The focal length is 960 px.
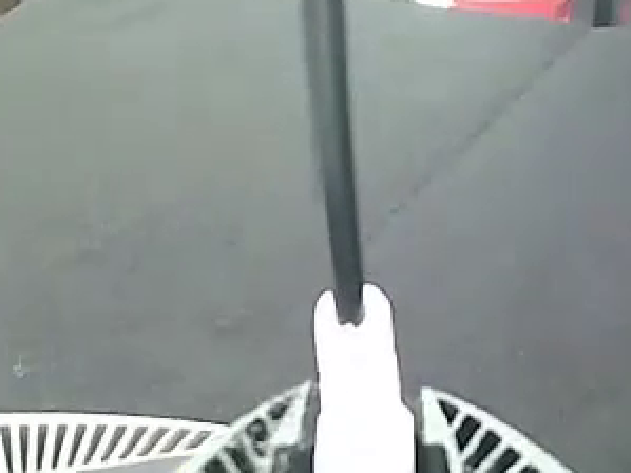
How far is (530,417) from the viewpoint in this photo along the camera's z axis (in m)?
0.300

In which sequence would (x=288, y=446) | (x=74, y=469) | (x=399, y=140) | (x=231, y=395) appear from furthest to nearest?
(x=399, y=140)
(x=231, y=395)
(x=74, y=469)
(x=288, y=446)

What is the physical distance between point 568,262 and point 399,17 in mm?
251

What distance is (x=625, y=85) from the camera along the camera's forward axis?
44.6 cm

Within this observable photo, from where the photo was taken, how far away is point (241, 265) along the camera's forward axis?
0.404m

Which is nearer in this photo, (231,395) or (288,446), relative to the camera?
(288,446)

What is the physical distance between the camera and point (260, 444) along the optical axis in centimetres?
11.7

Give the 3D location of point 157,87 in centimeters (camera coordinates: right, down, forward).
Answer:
(-8.7, -8.3, 55.9)

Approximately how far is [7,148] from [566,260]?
320mm

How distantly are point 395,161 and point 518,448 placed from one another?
335 mm

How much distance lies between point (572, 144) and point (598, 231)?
0.213ft

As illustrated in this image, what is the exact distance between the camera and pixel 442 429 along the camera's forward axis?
0.118m

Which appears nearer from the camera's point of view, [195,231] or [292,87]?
[195,231]

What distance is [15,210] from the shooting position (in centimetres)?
48.4

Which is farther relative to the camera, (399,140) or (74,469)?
(399,140)

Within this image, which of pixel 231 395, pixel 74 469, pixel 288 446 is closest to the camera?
pixel 288 446

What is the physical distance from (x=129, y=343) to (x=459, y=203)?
0.144m

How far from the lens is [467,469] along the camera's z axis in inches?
4.38

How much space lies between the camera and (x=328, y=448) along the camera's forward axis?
116 mm

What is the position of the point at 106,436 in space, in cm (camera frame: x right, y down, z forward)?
(-4.1, 4.0, 19.4)

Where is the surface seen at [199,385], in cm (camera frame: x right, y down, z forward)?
(-4.1, 5.4, 35.0)

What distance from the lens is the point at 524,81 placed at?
471 millimetres

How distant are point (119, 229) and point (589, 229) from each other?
211 mm
